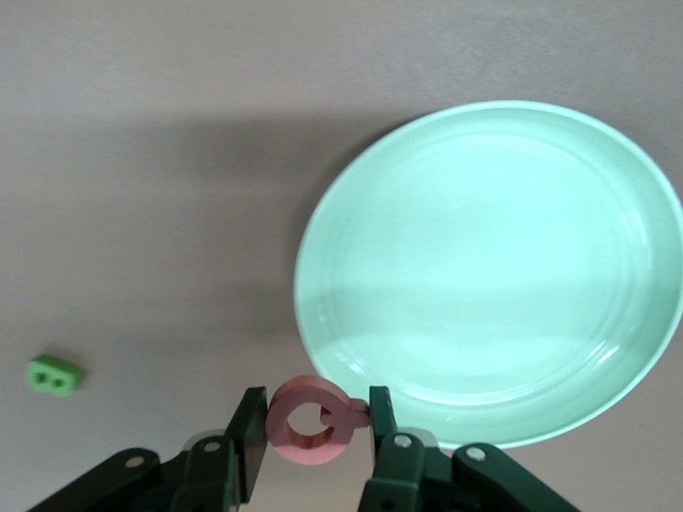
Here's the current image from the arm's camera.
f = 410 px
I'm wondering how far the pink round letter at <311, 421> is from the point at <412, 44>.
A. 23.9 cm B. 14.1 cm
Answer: A
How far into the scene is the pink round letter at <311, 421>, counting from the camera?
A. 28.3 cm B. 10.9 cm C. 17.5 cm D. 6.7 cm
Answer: A
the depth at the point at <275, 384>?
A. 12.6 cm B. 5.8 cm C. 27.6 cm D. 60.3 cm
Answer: C
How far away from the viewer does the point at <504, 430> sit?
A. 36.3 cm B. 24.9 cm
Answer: B
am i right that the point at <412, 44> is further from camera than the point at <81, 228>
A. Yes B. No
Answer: B
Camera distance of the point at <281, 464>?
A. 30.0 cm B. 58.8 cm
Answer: A
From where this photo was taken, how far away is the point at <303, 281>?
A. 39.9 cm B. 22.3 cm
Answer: B
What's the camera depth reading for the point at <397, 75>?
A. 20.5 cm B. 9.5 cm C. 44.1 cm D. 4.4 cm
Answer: A
